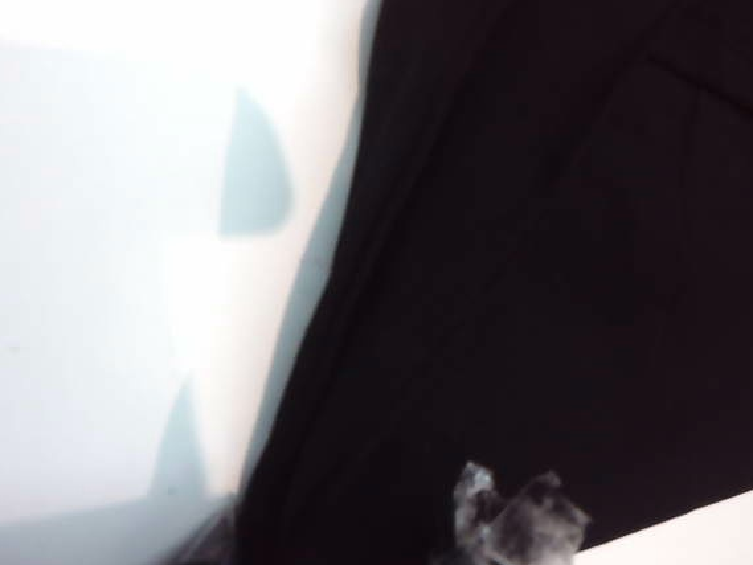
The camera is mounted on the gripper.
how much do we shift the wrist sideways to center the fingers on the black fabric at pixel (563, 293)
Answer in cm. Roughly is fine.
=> 5 right
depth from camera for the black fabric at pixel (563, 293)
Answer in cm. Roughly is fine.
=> 14
